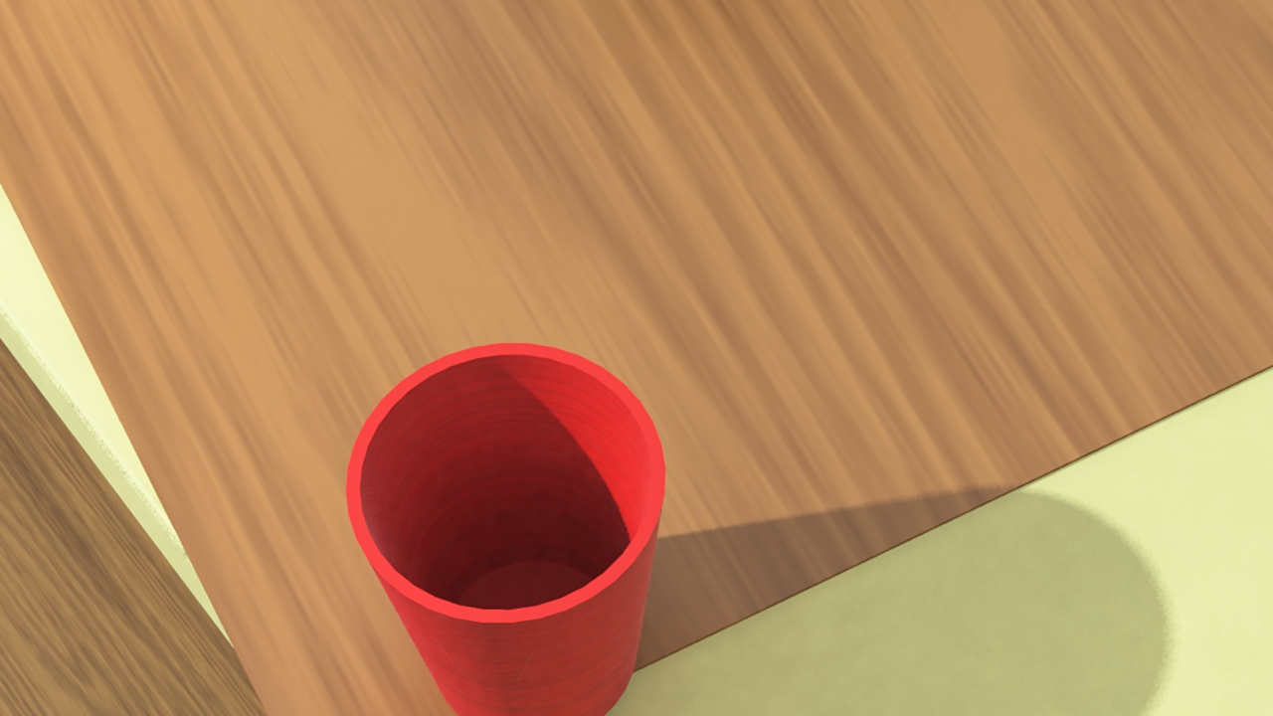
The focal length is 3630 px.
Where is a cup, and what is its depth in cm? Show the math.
Pixel: (513, 525)
Edges: (353, 529), (657, 529)
Size in pixels = 657 - 353 = 304 px
Real size ~ 6.5 cm
Distance = focal length * real size / size in pixels = 3630 * 6.5 / 304 = 77.6 cm
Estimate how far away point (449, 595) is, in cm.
84.3
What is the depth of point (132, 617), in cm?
180.0
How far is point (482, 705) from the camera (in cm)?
81.3
